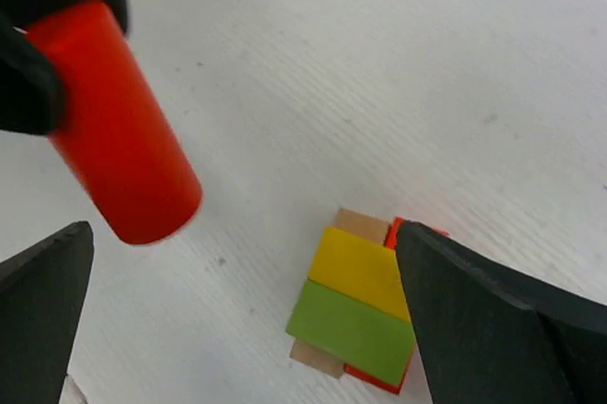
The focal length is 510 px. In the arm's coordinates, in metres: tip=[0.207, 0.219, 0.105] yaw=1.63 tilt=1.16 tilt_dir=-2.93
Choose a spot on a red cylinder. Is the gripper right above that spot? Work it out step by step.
Red cylinder: at (114, 134)
Going straight down, the gripper lands at: (247, 221)
Gap right in the image ≈ -0.007 m
Gap up in the image ≈ 0.008 m
Image right, in the arm's axes = (cos(yaw), sin(yaw)) = (cos(1.63), sin(1.63)) = (-0.059, 0.998)
Image up, in the arm's axes = (-sin(yaw), cos(yaw)) = (-0.998, -0.059)
Move = gap right × image right + gap up × image up = -0.007 × (-0.059, 0.998) + 0.008 × (-0.998, -0.059) = (-0.008, -0.007) m
Goal = tip + move = (0.207, 0.219) + (-0.008, -0.007) = (0.199, 0.212) m
Length of the move = √((-0.008)² + (-0.007)²) = 0.011 m
Lined up (within 0.02 m)? 0.011 < 0.02, so yes
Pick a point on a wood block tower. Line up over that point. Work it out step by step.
Wood block tower: at (357, 313)
Going straight down, the gripper lands at: (247, 221)
Gap right in the image ≈ 0.021 m
Gap up in the image ≈ -0.028 m
Image right, in the arm's axes = (cos(yaw), sin(yaw)) = (cos(1.63), sin(1.63)) = (-0.059, 0.998)
Image up, in the arm's axes = (-sin(yaw), cos(yaw)) = (-0.998, -0.059)
Move = gap right × image right + gap up × image up = 0.021 × (-0.059, 0.998) + (-0.028) × (-0.998, -0.059) = (0.027, 0.023) m
Goal = tip + move = (0.207, 0.219) + (0.027, 0.023) = (0.234, 0.242) m
Length of the move = √(0.027² + 0.023²) = 0.035 m
Lined up to begin with (within 0.02 m)? 0.035 ≥ 0.02, so no
